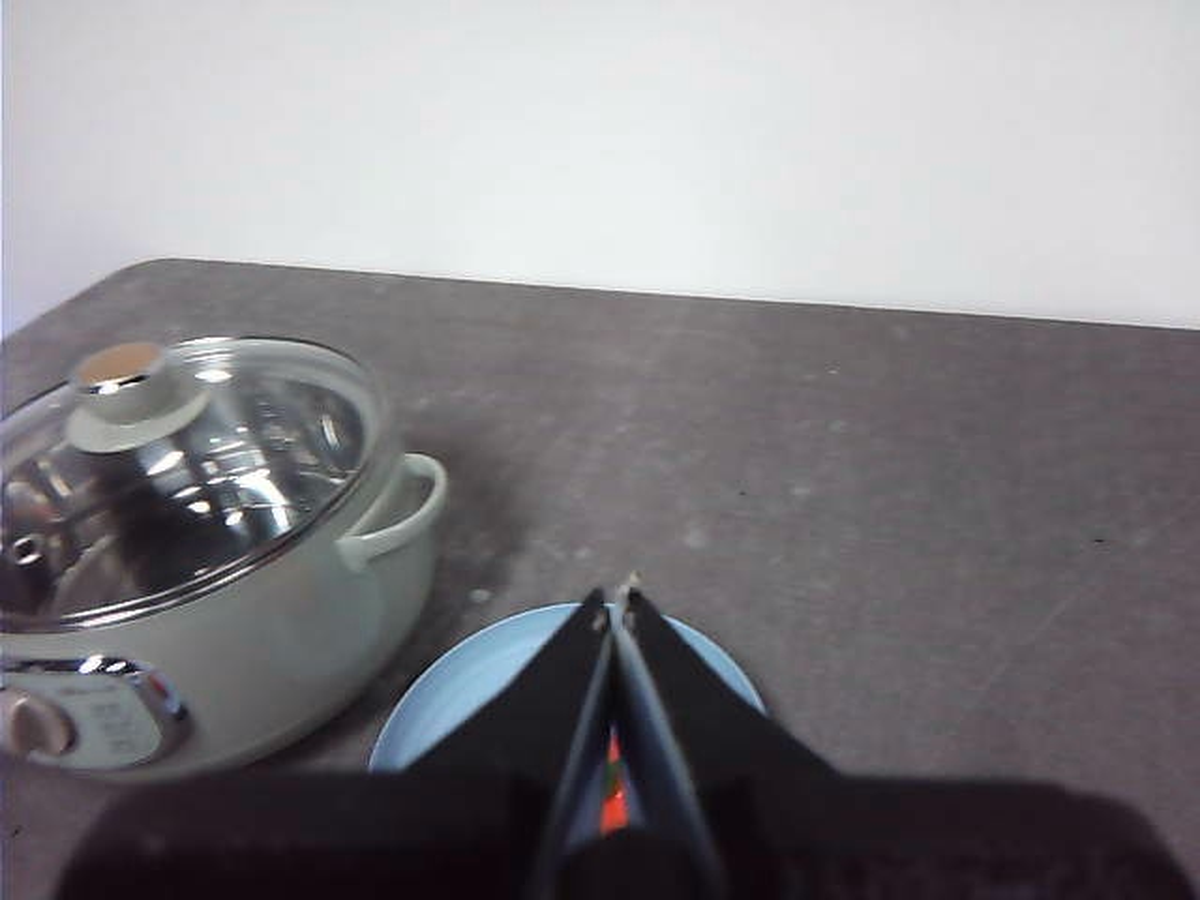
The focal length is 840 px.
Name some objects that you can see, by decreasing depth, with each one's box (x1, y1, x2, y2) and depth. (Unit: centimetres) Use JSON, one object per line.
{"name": "electric cooking pot", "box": [0, 338, 448, 778], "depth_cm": 53.8}
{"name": "glass pot lid", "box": [0, 338, 382, 632], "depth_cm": 50.8}
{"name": "blue plate", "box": [369, 604, 765, 771], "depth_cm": 47.3}

